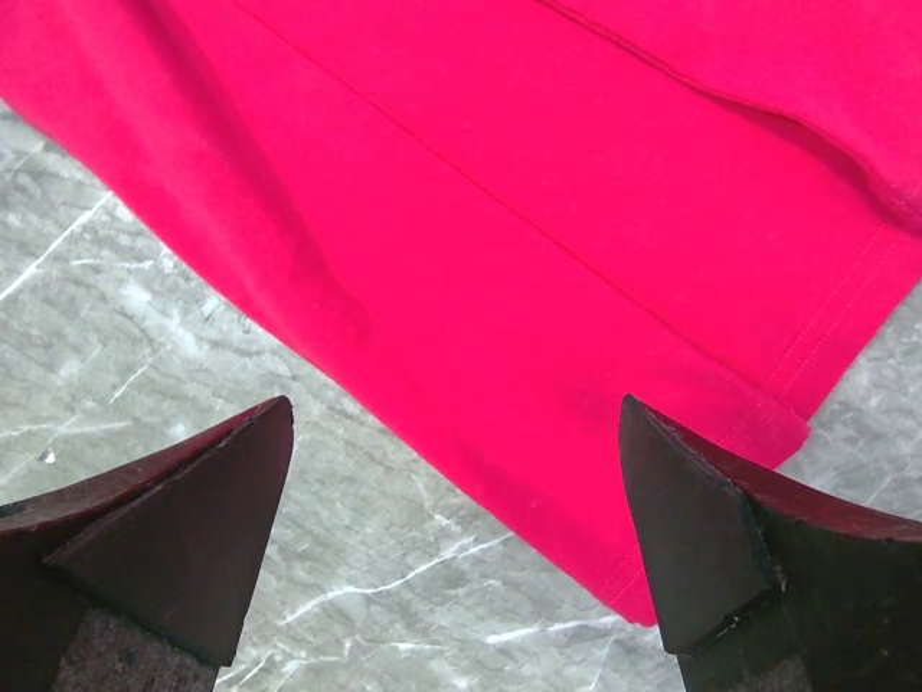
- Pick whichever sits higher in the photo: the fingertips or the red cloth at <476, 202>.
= the red cloth at <476, 202>
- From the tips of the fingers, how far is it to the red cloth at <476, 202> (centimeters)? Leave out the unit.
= 11.4
